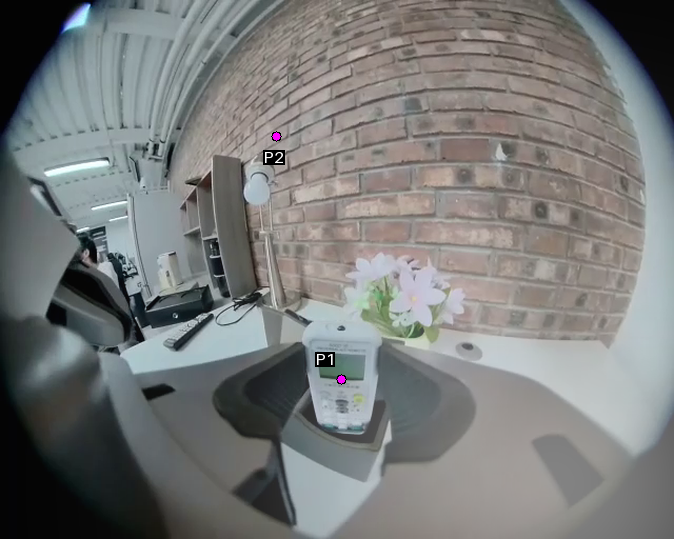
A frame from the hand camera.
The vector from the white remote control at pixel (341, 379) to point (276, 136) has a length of 0.68m.
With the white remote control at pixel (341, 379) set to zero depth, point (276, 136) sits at 0.35m.
